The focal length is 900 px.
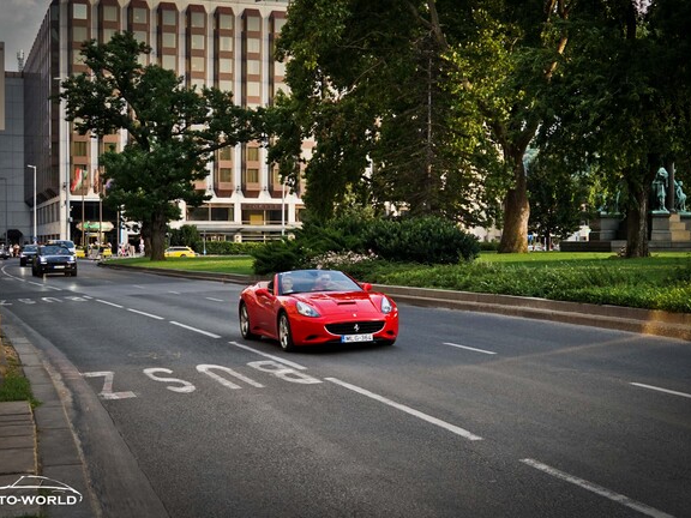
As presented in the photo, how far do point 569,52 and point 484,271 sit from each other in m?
8.43

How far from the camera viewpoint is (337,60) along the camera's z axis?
44.0m

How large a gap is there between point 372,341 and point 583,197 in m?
38.3

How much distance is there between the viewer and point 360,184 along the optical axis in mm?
48181

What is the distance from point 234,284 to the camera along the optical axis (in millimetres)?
37659

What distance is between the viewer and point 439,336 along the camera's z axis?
16.4m

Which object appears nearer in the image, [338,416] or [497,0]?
[338,416]

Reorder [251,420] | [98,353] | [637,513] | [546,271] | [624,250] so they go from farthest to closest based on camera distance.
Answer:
[624,250] > [546,271] > [98,353] > [251,420] > [637,513]

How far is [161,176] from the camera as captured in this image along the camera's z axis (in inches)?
2458

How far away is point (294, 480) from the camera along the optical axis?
653 centimetres

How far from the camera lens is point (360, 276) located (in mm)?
31527

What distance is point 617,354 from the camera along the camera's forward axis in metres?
13.5

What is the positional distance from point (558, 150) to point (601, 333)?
12.3 metres

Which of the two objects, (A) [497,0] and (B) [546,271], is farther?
(A) [497,0]

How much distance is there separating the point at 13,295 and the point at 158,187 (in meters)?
32.9

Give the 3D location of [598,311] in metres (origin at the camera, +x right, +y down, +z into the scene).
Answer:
(5.20, 1.08, 18.48)

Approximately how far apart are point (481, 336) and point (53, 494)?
37.6ft

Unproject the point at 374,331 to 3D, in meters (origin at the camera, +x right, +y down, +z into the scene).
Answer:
(0.46, 1.14, 14.14)

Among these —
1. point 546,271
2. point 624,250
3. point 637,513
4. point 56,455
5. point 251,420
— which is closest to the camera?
point 637,513

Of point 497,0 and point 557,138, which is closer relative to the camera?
point 557,138

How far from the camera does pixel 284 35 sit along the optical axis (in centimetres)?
4276

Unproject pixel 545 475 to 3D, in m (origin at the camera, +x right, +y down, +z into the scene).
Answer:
(1.45, 1.58, 6.54)

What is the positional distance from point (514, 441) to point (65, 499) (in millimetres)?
3746
